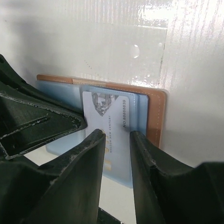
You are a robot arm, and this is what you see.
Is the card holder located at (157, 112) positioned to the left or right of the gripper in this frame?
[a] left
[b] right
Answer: [b] right
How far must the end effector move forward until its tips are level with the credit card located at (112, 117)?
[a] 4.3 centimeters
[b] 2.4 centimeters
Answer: [b] 2.4 centimeters
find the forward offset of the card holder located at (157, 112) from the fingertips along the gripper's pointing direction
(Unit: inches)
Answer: 0.6 inches
